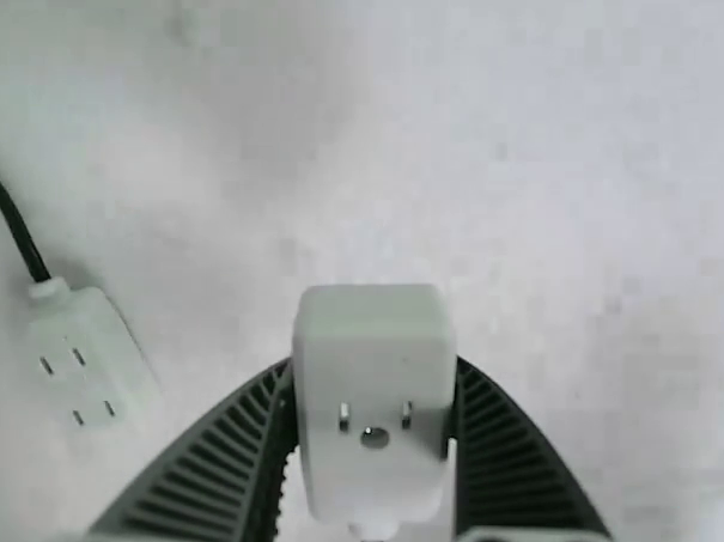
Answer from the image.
The segment joining the white outlet block at column 372, row 397 and pixel column 195, row 46 has a length of 12.7 cm.
Of the white outlet block at column 372, row 397 and pixel column 324, row 103, nearest the camera position is the white outlet block at column 372, row 397.
The picture puts pixel column 104, row 306 at a depth of 18.6 cm.
Along the camera's viewing axis, pixel column 312, row 95 is 17.7 cm out.
The estimated distance from pixel column 551, row 287 to pixel column 104, row 306 is 16.0 cm.
Relative to the camera, pixel column 551, row 287 sits at a depth of 20.2 cm.
The distance between the lens and pixel column 281, row 164 is 18.4 cm.
